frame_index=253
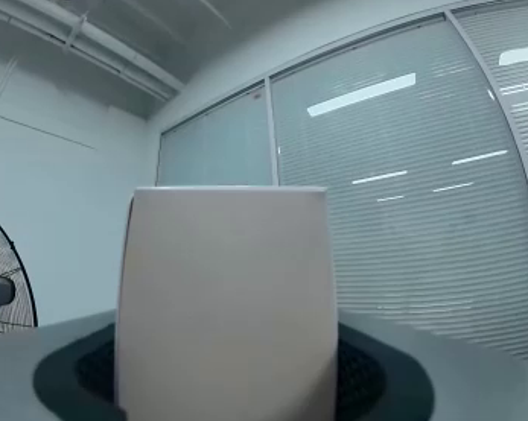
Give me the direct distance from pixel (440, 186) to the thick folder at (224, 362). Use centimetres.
105.6 cm
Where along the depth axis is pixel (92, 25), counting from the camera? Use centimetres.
101.2 cm
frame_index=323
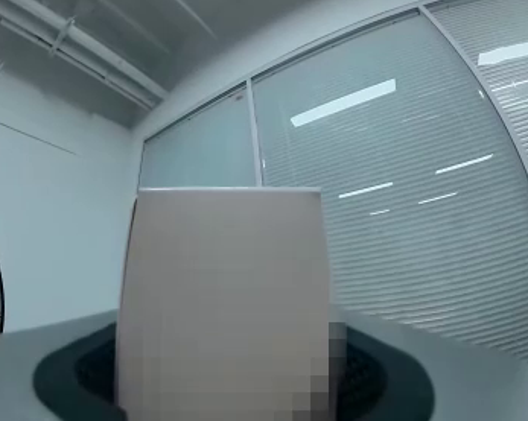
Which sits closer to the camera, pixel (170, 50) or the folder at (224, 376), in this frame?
the folder at (224, 376)
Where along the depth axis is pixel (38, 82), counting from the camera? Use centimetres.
118.8 cm
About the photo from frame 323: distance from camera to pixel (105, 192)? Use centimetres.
162.7 cm
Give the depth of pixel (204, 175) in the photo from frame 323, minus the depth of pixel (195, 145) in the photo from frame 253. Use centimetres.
-26.1 cm
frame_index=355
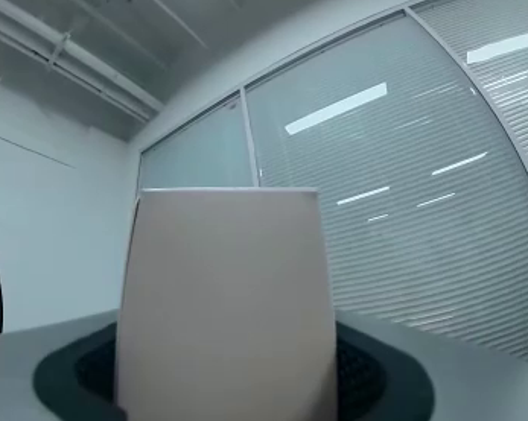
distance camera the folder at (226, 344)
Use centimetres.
6.2 cm
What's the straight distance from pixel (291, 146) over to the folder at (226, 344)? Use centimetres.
111.2 cm
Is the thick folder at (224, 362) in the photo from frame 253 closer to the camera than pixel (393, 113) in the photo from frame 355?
yep
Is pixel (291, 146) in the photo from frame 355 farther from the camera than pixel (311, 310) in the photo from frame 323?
yep
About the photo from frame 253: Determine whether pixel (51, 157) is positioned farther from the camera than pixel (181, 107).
nope
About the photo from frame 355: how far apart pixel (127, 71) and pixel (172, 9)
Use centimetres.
82.5 cm
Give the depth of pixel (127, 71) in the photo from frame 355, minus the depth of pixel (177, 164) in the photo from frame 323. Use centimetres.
43.8 cm
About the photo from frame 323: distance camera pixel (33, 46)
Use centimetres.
111.9 cm
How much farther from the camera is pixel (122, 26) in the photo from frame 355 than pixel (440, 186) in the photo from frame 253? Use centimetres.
81.9 cm
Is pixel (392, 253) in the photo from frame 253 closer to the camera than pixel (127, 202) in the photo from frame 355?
yep
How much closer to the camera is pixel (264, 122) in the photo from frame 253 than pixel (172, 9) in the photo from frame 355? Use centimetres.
33.3 cm
